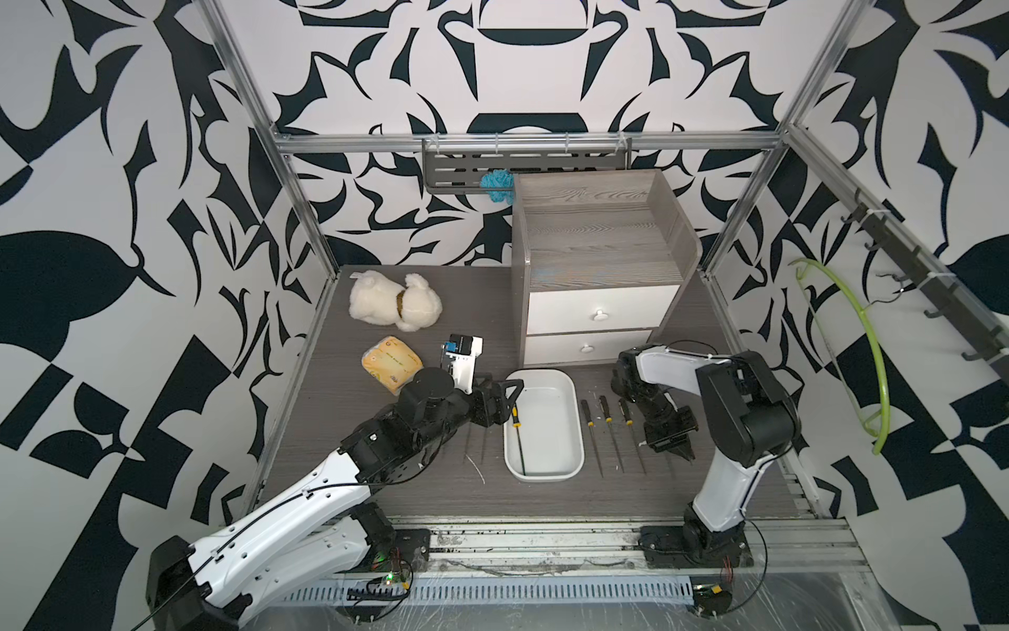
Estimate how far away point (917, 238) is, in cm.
65.1
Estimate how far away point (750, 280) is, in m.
1.092
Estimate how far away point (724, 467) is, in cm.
56.7
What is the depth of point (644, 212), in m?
0.905
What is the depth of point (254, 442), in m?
0.895
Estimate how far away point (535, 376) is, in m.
0.919
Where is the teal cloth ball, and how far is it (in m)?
(500, 184), 0.921 m
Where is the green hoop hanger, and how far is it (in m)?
(804, 263), 0.855 m
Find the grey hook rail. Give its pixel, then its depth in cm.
(928, 271), 60.2 cm
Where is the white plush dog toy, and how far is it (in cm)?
(375, 299), 99.9 cm
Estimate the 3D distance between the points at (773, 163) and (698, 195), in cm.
17.6
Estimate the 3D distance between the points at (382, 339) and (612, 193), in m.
0.658
